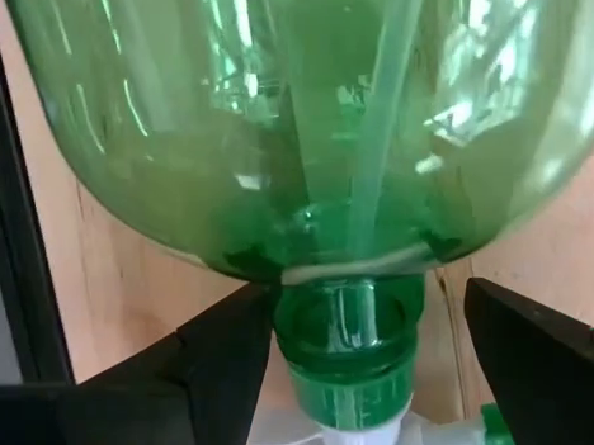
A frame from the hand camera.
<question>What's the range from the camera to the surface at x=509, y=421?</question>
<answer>approximately 8.1 cm</answer>
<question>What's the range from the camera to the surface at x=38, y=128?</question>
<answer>approximately 14.7 cm</answer>
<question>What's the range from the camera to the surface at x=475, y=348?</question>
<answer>approximately 9.6 cm</answer>
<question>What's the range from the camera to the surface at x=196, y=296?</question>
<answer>approximately 13.9 cm</answer>
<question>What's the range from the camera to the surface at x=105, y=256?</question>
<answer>approximately 14.7 cm</answer>
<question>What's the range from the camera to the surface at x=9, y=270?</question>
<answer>approximately 15.7 cm</answer>
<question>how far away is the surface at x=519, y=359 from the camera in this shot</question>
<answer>approximately 7.7 cm</answer>
